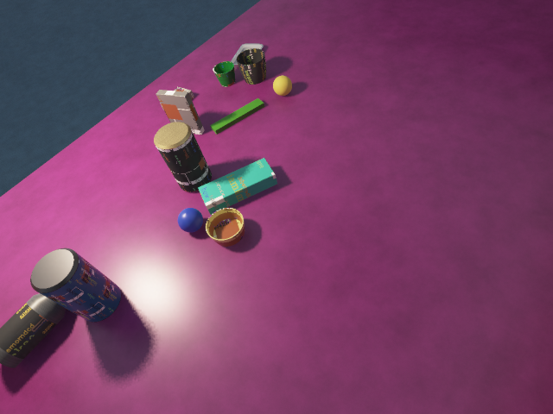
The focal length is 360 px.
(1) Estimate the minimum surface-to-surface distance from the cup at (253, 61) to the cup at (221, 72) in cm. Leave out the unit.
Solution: 1.0
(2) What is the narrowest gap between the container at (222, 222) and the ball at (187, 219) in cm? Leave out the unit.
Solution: 1.4
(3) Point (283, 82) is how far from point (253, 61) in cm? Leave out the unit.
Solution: 14.2
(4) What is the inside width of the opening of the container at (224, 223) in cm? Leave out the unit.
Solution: 6.1
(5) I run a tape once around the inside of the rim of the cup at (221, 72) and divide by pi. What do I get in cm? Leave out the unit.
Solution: 4.7
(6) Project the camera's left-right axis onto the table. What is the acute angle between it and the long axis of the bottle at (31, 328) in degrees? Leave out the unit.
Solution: 56
